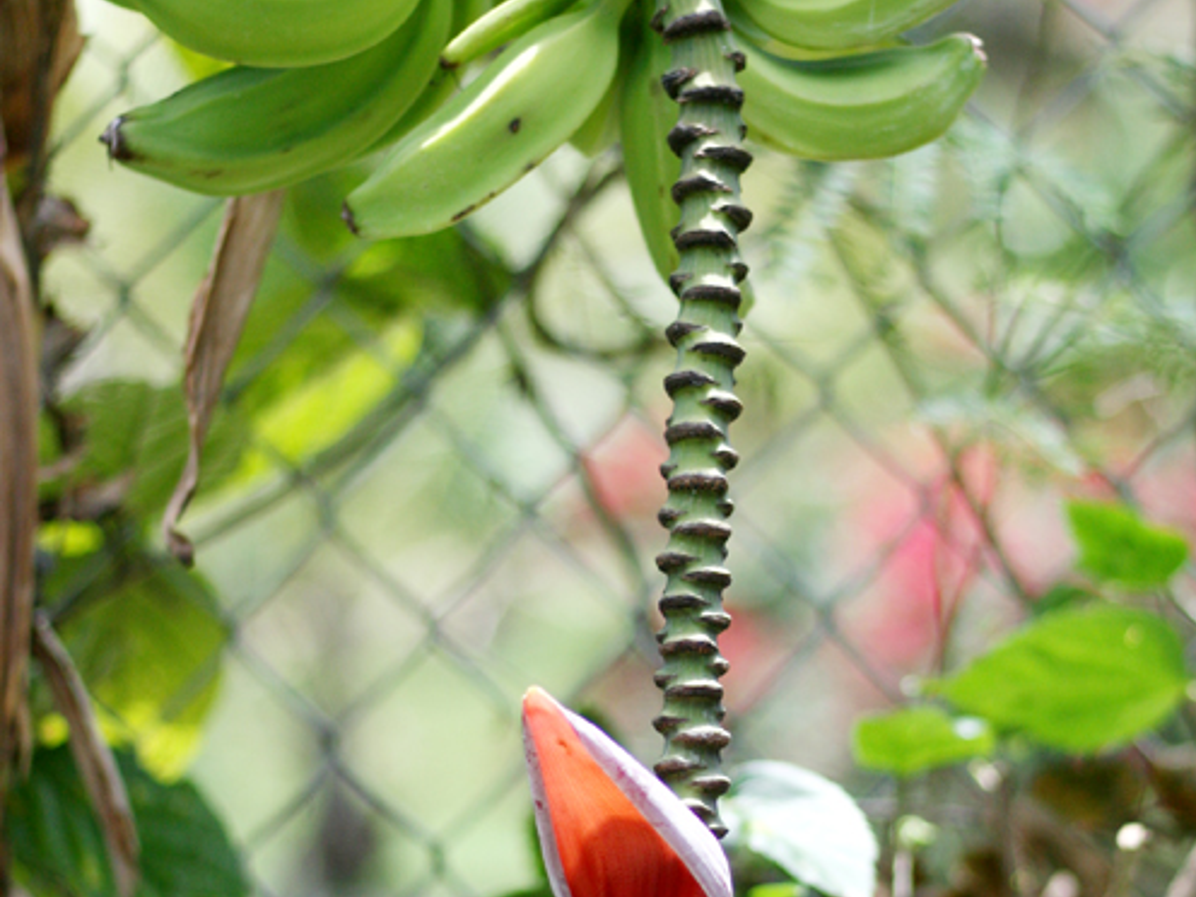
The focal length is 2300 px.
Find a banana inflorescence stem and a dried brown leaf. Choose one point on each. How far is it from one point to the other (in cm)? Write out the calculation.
Banana inflorescence stem: pixel (693, 273), depth ≈ 66.7 cm
Dried brown leaf: pixel (220, 331), depth ≈ 90.5 cm
Difference across the image ≈ 19.0 cm
Depth difference = 90.5 - 66.7 = 23.8 cm
Distance = √(difference across the image² + depth difference²) = √(19.0² + 23.8²) = 30.5 cm
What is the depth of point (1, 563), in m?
0.953
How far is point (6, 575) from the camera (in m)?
0.958
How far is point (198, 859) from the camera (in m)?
1.126
